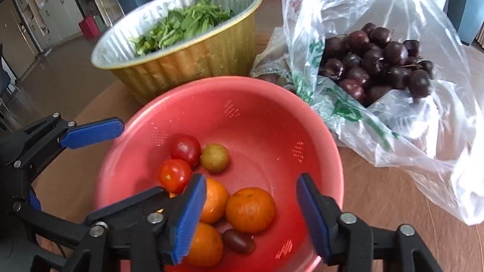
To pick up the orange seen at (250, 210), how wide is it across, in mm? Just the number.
38
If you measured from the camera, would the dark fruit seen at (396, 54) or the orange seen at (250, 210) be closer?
orange
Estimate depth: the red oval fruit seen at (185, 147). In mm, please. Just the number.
193
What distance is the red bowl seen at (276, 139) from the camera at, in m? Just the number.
0.191
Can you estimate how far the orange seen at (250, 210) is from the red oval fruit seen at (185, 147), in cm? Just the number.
9.0
